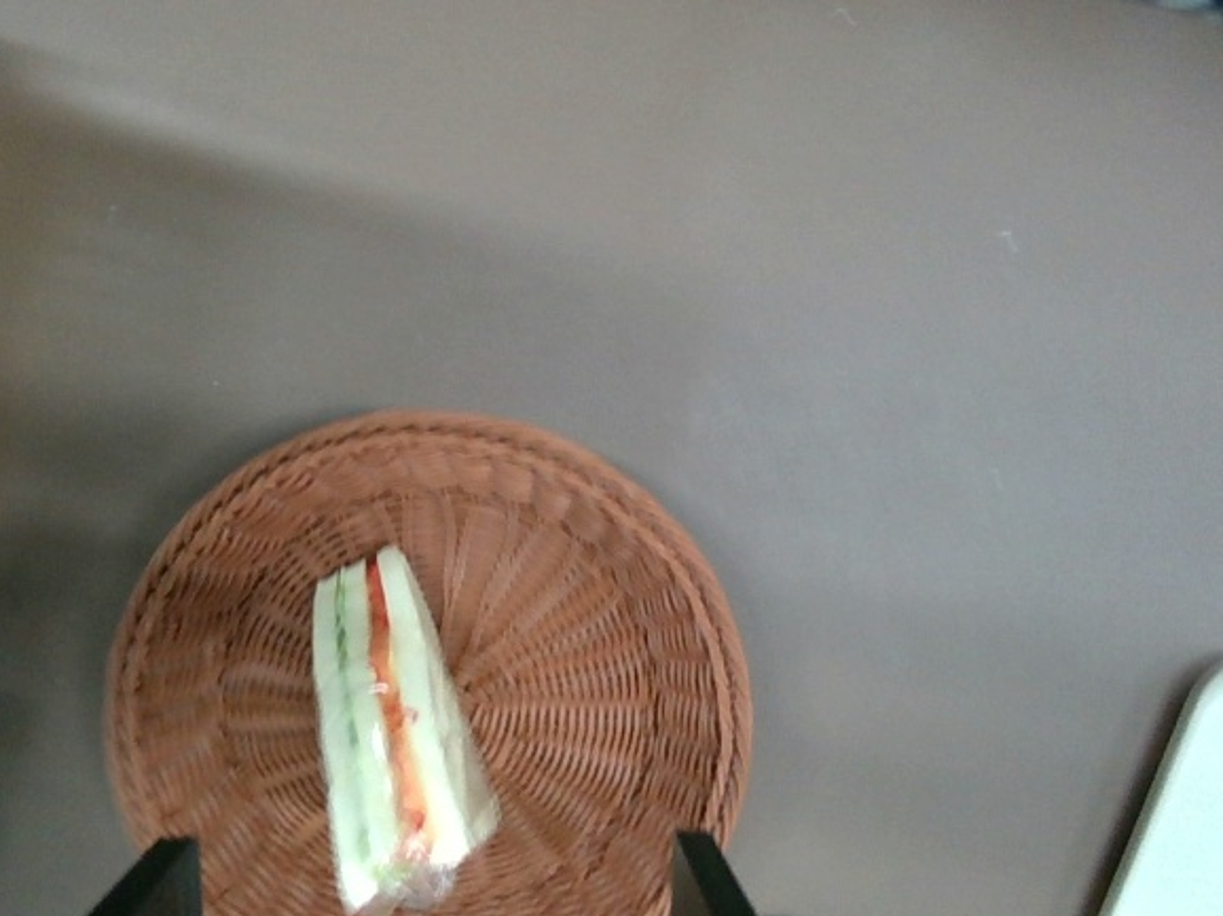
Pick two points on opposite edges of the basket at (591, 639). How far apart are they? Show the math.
True size ≈ 28.8 cm
Edge pixels: (108, 713), (750, 713)
Size in pixels = 750 - 108 = 642 px
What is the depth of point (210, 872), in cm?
38.6
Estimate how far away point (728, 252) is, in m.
0.412
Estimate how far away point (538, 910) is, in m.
0.412
